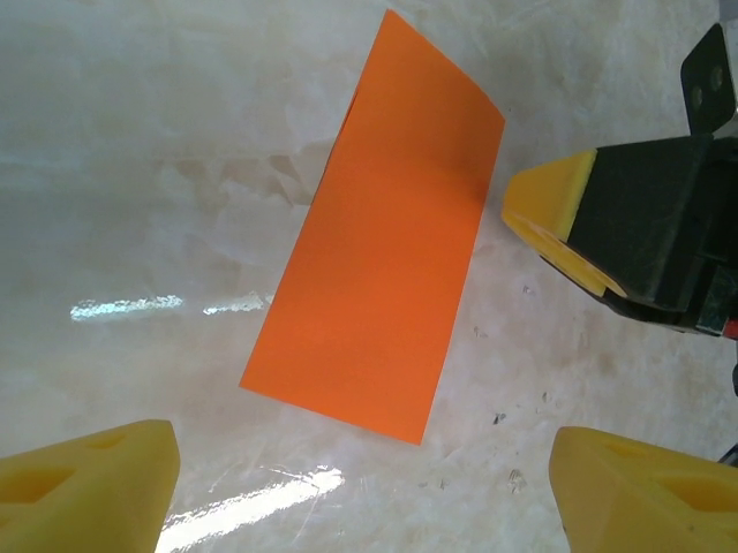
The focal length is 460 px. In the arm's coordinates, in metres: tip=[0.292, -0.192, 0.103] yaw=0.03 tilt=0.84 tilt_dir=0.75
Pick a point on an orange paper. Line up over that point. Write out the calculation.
Orange paper: pixel (352, 345)
Going straight down, the gripper lands at: (205, 387)
Offset right in the image ≈ 0.064 m
Offset up in the image ≈ 0.012 m
Image right, in the arm's axes = (cos(yaw), sin(yaw)) = (cos(0.03), sin(0.03)) = (1.000, 0.030)
Image up, in the arm's axes = (-sin(yaw), cos(yaw)) = (-0.030, 1.000)
Move = offset right · image right + offset up · image up = 0.064 · (1.000, 0.030) + 0.012 · (-0.030, 1.000) = (0.064, 0.014) m
New position = tip + move = (0.292, -0.192) + (0.064, 0.014) = (0.356, -0.178) m
Length of the move = √(0.064² + 0.014²) = 0.066 m
Lined up before the move (within 0.02 m)? 0.066 ≥ 0.02, so no
